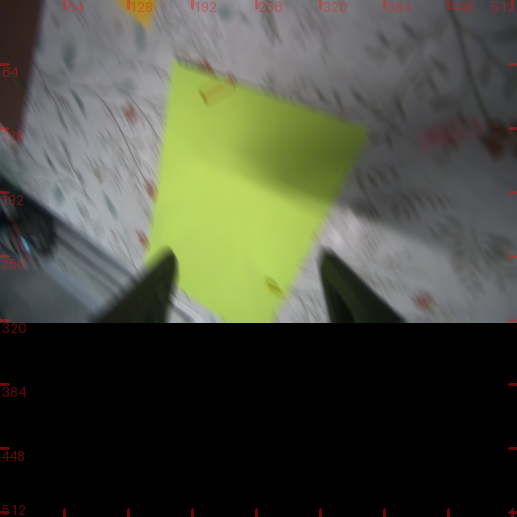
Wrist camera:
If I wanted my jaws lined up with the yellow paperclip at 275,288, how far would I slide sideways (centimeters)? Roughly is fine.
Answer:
right: 2
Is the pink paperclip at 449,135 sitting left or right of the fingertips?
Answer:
right
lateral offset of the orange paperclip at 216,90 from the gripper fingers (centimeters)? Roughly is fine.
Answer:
left: 3
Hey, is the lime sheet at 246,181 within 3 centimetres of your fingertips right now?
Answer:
No
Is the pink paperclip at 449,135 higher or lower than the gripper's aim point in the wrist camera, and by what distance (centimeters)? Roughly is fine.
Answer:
up: 5
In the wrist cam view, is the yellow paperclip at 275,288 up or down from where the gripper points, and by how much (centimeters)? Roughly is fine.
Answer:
down: 8
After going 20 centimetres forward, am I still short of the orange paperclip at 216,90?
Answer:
No
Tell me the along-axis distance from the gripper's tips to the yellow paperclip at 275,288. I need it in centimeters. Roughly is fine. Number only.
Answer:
3
